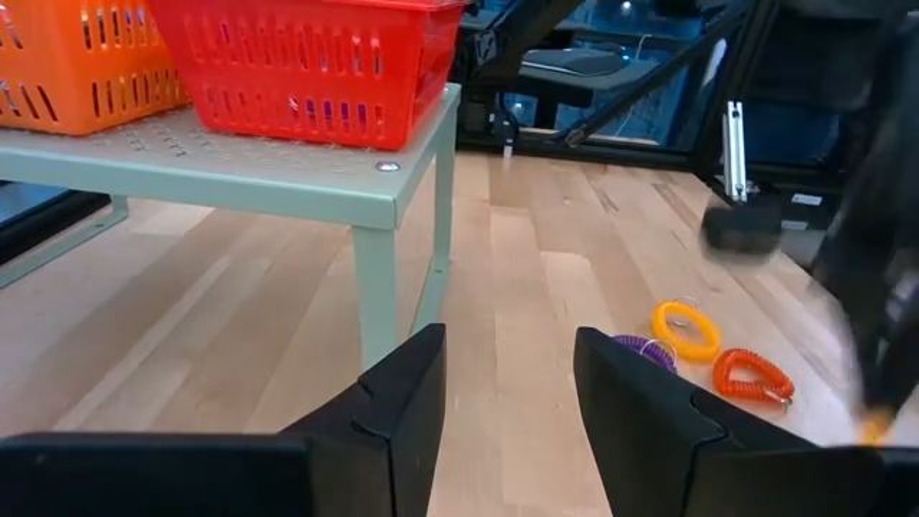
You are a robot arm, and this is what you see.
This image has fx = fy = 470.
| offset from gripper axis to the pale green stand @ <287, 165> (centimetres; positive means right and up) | -7.8, 3.0 |
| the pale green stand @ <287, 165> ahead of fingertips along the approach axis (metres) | 0.082 |
